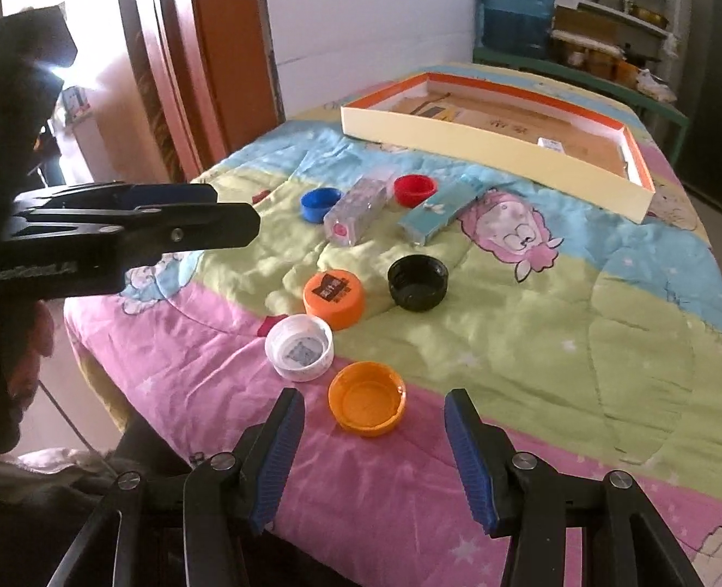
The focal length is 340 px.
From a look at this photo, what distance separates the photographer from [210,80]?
28.4 cm

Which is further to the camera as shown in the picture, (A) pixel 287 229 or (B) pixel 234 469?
(A) pixel 287 229

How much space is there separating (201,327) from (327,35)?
0.44 m

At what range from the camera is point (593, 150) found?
0.954 ft

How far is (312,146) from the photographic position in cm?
31.5

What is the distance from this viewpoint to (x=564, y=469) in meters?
0.10

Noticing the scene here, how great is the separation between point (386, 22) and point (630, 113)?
0.56 meters

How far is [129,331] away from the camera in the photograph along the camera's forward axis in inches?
6.75

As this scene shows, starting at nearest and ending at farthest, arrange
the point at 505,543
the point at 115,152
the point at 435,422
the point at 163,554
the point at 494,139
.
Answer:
the point at 163,554 → the point at 505,543 → the point at 435,422 → the point at 494,139 → the point at 115,152

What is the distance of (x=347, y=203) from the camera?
0.676ft

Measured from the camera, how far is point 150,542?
0.05 metres

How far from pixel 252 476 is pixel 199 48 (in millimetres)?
380

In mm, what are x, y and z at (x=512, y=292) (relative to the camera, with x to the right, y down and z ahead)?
(81, -1, 168)

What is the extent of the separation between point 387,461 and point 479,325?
79mm

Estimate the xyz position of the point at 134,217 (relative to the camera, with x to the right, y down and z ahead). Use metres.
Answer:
(-0.078, -0.027, 0.094)

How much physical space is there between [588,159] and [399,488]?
35.3 centimetres

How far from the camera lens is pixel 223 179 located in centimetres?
28.6

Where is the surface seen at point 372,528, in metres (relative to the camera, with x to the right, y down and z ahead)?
(0.003, 0.085, 0.100)

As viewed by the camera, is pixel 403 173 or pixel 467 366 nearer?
pixel 467 366

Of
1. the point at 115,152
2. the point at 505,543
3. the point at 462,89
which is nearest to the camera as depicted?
the point at 505,543

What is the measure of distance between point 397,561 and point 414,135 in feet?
1.01

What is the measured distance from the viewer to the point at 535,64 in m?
0.83

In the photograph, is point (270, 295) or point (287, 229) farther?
point (287, 229)
